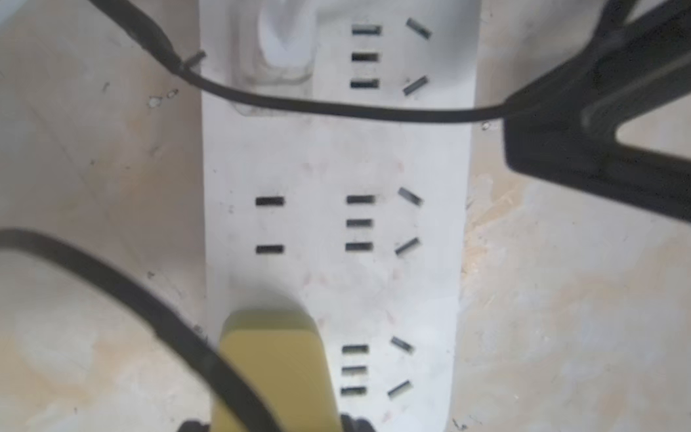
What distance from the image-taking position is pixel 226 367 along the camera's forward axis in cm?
8.3

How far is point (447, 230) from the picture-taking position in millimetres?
128

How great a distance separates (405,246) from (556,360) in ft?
0.33

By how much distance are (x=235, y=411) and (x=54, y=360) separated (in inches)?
3.67

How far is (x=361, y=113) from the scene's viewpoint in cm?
10.8

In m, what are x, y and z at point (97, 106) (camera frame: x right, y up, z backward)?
(-0.072, 0.030, -0.115)

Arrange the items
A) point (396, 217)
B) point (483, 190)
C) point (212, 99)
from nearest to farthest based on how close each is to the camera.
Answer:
1. point (212, 99)
2. point (396, 217)
3. point (483, 190)

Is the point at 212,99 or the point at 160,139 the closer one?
the point at 212,99

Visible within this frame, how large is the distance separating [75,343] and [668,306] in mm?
218

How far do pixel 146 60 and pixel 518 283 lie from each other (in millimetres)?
146

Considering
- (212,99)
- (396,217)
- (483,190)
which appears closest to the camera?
(212,99)

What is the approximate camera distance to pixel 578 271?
18.5 centimetres

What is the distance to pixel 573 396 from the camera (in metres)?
0.20

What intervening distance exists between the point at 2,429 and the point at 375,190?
0.462 ft

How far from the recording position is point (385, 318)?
0.422 feet

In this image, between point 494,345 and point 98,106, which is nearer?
point 98,106

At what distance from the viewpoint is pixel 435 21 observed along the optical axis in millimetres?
112

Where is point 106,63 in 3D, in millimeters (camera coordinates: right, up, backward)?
(-68, 41, -112)

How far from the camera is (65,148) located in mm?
115

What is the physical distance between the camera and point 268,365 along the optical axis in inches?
3.55

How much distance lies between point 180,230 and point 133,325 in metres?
0.03

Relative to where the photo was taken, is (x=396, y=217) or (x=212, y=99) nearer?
(x=212, y=99)

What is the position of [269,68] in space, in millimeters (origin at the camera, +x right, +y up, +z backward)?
(-17, 31, -96)
